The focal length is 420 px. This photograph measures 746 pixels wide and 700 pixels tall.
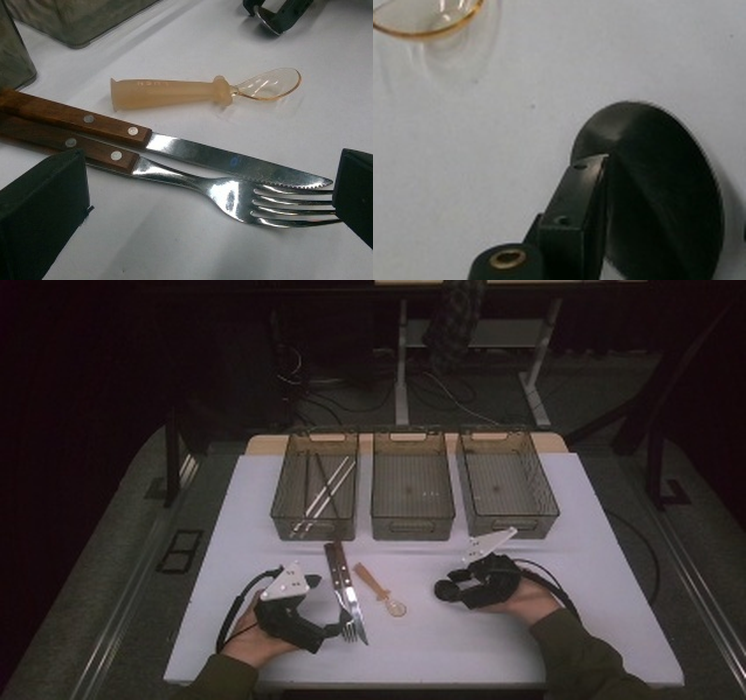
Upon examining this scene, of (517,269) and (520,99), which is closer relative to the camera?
(517,269)

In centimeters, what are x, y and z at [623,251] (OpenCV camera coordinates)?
(1.4, 2.5, 9.3)

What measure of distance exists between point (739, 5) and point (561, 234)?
0.351ft

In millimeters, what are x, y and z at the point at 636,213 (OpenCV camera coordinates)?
(18, 17, 93)

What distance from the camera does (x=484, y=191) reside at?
12.6 centimetres

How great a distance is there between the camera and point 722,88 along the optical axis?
122 millimetres

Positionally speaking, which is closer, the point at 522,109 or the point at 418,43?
the point at 522,109

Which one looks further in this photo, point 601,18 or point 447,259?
point 601,18

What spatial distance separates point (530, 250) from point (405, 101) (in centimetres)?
9.6

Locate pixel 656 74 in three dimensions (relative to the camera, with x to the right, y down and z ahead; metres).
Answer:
(0.030, -0.021, 0.129)

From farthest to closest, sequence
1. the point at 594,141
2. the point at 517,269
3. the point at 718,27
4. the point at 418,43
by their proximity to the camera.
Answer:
the point at 418,43 → the point at 718,27 → the point at 594,141 → the point at 517,269

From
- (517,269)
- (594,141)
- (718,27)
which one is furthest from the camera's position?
(718,27)

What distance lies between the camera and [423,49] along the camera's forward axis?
15.5 cm

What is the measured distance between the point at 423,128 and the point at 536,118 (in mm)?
36

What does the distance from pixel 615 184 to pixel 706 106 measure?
4.3cm

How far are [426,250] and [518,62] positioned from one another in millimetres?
64

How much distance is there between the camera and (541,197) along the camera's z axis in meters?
0.12

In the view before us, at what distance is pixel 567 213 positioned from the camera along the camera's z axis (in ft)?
0.23

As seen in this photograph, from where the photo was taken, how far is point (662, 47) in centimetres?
13.3

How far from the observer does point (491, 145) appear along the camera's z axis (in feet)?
0.43

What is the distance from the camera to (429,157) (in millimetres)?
135

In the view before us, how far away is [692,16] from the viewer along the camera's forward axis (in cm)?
13.5

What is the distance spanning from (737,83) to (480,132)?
0.08 m
